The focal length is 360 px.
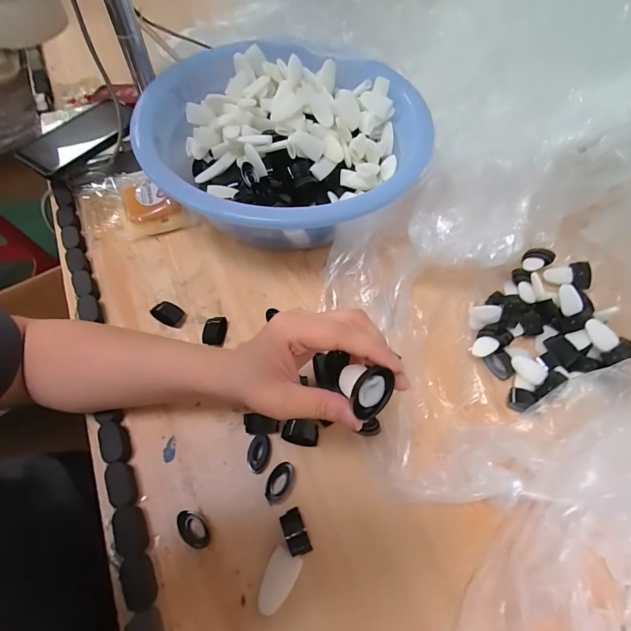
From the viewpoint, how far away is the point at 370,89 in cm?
48.6

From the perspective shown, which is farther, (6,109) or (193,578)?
(6,109)

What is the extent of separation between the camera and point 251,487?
324 mm

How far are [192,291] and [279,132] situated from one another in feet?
0.83

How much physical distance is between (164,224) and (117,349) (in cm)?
21.2

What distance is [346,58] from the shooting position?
0.50m

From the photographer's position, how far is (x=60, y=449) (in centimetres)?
45.2

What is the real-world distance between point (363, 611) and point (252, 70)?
2.066ft

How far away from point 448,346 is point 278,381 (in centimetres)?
22.8

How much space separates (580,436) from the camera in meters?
0.30

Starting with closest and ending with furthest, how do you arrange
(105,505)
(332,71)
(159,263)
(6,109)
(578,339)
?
(105,505)
(578,339)
(159,263)
(332,71)
(6,109)

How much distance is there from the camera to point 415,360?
1.224 ft

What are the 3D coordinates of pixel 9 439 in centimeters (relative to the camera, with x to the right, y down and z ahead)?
(-37.9, 15.3, 44.6)

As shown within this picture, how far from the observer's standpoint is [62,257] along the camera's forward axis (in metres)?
0.44

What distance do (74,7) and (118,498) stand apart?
1.584 feet

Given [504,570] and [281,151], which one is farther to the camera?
[281,151]

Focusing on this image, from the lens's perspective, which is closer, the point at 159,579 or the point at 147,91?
the point at 159,579

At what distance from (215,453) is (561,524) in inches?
11.61

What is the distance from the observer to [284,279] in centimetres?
44.5

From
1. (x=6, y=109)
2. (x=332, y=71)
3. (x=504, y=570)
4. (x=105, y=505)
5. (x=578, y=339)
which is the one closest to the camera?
(x=504, y=570)

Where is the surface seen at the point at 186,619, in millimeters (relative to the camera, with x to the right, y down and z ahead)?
(-99, 233, 275)

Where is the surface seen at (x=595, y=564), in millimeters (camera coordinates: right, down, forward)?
(229, 203, 294)

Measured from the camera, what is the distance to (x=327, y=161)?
0.48m
